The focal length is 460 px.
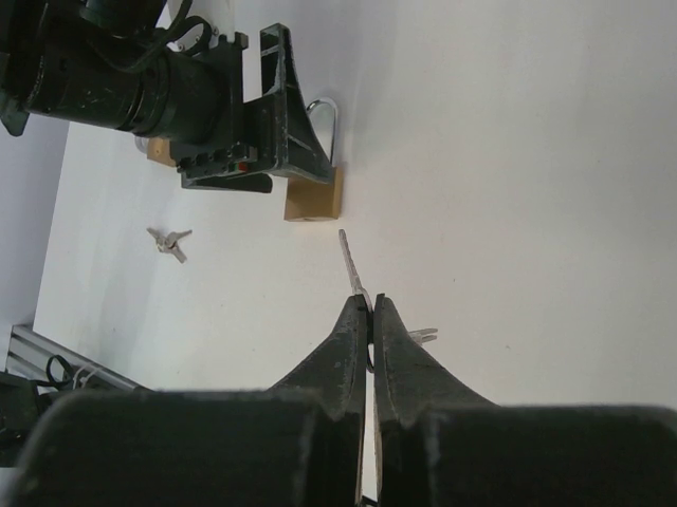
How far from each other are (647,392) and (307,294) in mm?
267

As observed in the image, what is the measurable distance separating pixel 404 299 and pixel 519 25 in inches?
8.59

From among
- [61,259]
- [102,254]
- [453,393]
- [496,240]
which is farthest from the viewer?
[61,259]

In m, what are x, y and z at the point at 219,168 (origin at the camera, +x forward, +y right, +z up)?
(0.321, -0.081, 0.059)

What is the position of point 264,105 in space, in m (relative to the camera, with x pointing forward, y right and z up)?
(0.313, -0.049, 0.100)

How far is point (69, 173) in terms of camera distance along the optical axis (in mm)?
728

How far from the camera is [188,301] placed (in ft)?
1.688

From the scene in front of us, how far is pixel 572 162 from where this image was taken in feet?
0.938

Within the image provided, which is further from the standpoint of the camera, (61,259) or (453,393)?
(61,259)

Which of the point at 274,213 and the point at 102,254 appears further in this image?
the point at 102,254

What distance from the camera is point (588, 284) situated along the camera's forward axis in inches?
10.76

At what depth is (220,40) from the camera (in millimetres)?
306

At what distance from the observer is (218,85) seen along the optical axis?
1.003 ft

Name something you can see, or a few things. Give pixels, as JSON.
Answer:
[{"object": "key", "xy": [351, 267]}]

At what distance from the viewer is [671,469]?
0.095 feet

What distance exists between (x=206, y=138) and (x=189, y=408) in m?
0.309

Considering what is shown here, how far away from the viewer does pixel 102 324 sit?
619mm

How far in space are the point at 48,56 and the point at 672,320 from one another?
1.180 ft
